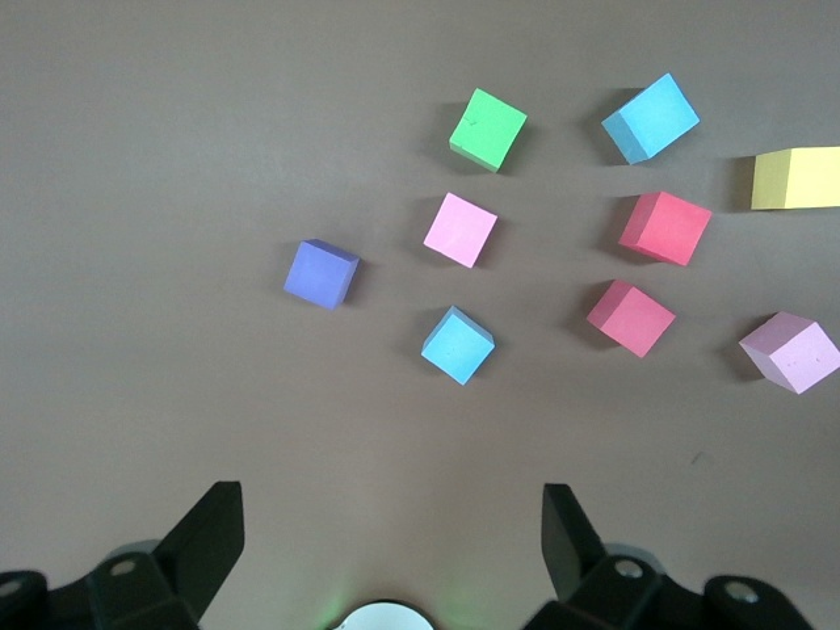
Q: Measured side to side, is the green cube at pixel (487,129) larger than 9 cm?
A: Nope
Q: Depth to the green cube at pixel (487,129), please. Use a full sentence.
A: The green cube at pixel (487,129) is at a depth of 52.7 cm.
